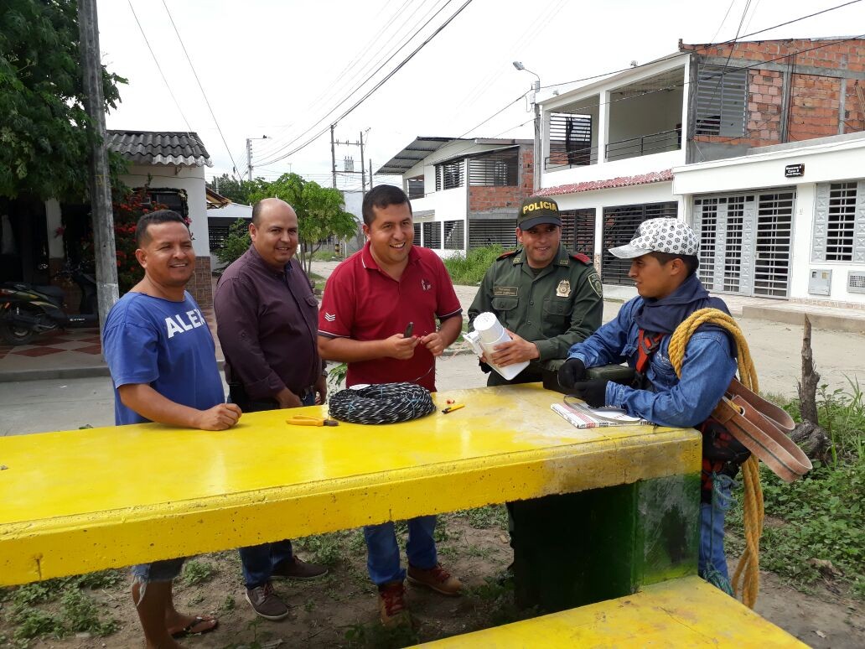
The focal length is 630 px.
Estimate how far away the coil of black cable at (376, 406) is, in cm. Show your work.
Opposite edges: (328, 407), (433, 400)
Real size ≈ 36.1 cm
Apparent size = √((433 - 328)² + (407 - 400)²) = 105 px
Distance = focal length · real size / apparent size = 630 · 36.1 / 105 = 216.6 cm
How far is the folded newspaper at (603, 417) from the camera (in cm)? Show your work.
Opposite edges: (553, 403), (645, 424)
Real size ≈ 31.1 cm
Apparent size = √((645 - 553)² + (424 - 403)²) = 94 px
Distance = focal length · real size / apparent size = 630 · 31.1 / 94 = 208.4 cm
